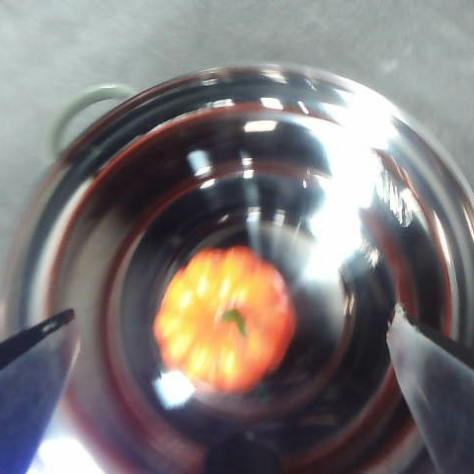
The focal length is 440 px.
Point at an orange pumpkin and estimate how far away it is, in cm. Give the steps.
Location: (223, 328)
Endpoints: (190, 378), (264, 260)
Span in pixels = sqrt((264 - 190)**2 + (378 - 260)**2) = 139 px
Actual span ~ 7.4 cm
Depth = focal length * actual span / span in pixels = 440 * 7.4 / 139 = 23.4 cm
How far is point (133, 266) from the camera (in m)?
0.274
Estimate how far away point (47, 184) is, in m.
0.235
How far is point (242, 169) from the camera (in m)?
0.281
